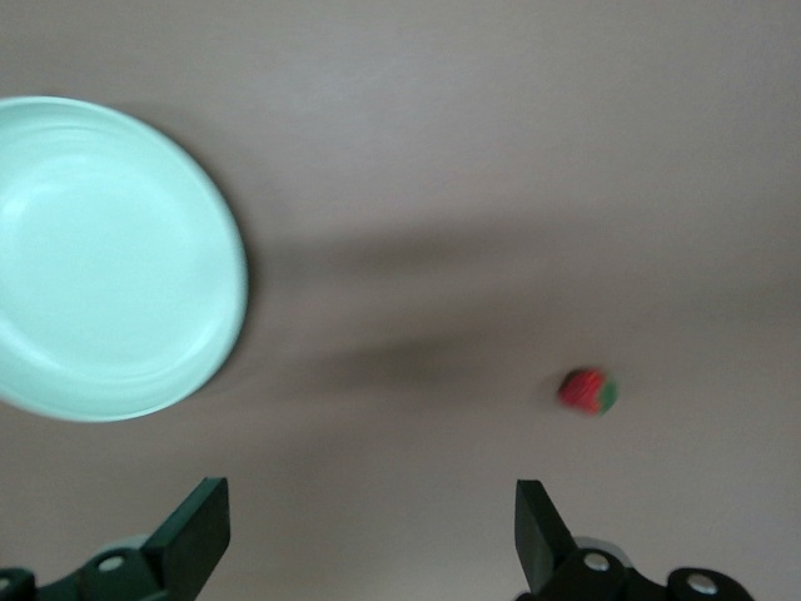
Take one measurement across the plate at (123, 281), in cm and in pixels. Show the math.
Actual size ≈ 19.1 cm
Edge pixels: (123, 114), (123, 418)
Size in pixels = 418 - 114 = 304 px
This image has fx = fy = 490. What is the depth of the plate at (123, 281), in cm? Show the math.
Distance = focal length × actual size / size in pixels = 490 × 19.1 / 304 = 30.8 cm
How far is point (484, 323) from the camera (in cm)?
33.6
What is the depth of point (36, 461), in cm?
35.1
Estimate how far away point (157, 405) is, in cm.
31.8
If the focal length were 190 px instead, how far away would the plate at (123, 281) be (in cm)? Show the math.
Distance = focal length × actual size / size in pixels = 190 × 19.1 / 304 = 11.9 cm
